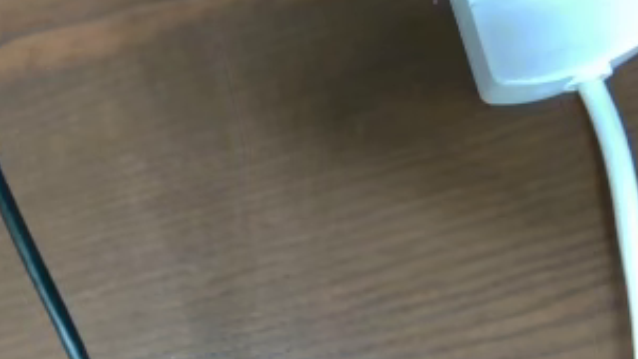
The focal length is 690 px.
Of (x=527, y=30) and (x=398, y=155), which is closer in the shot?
(x=527, y=30)

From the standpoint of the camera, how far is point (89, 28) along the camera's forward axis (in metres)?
0.276

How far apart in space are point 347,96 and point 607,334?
0.121m

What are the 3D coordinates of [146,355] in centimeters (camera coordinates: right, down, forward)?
(-6.5, 6.7, 25.0)

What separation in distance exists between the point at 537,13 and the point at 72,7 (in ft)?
0.574

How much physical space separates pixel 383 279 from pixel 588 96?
89 millimetres

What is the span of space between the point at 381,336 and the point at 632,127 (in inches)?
4.33

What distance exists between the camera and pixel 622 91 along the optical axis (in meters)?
0.254

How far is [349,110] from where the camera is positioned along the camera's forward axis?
26.2cm

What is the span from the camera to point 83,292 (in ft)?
0.839

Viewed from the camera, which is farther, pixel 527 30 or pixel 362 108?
pixel 362 108

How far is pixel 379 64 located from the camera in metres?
0.264

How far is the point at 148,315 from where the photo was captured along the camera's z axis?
0.252 m

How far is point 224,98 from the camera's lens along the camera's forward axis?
266mm

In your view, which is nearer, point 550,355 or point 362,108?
point 550,355

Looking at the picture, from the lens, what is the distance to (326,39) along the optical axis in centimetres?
26.7

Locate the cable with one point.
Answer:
(22,243)

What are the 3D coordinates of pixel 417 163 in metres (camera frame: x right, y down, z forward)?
(0.034, -0.005, 0.256)
